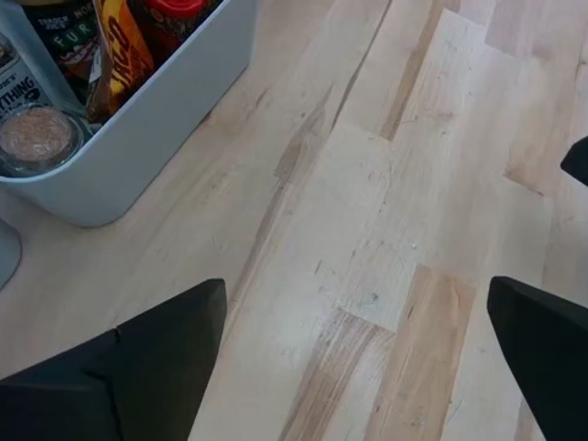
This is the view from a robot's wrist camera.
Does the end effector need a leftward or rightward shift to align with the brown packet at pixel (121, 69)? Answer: Left
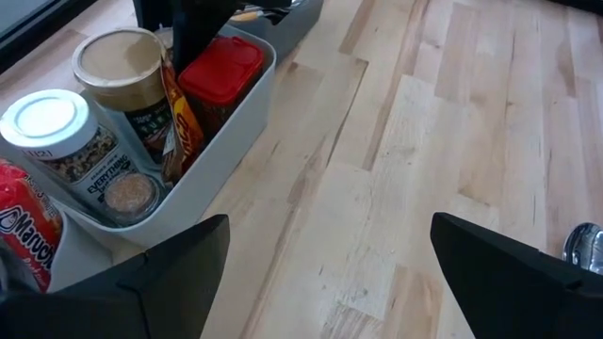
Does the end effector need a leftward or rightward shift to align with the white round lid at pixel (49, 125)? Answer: Left
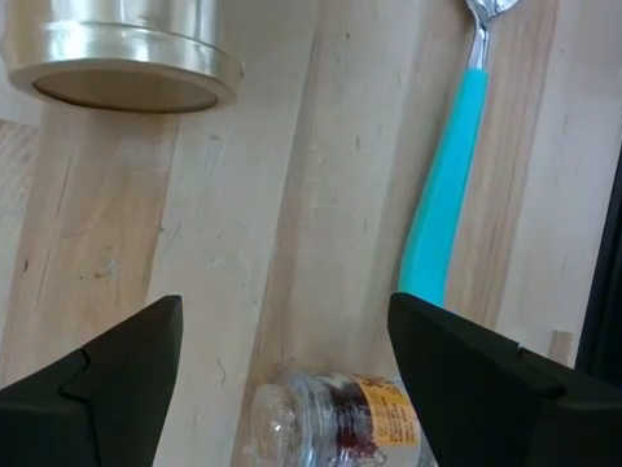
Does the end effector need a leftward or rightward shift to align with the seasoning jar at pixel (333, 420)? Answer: Right
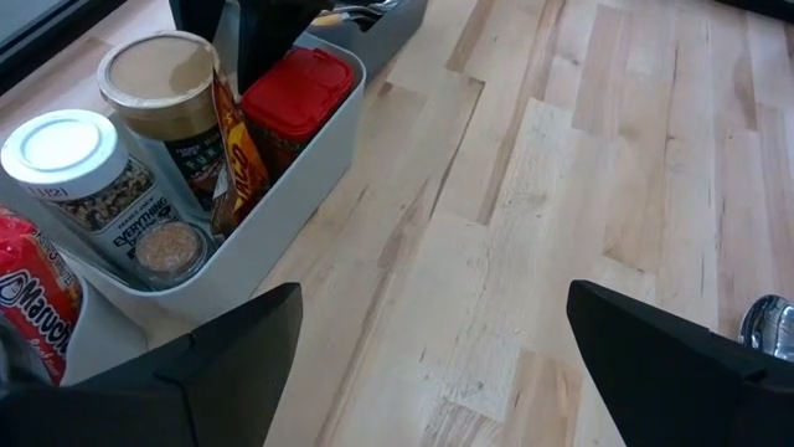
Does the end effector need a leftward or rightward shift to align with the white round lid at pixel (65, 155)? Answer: Left
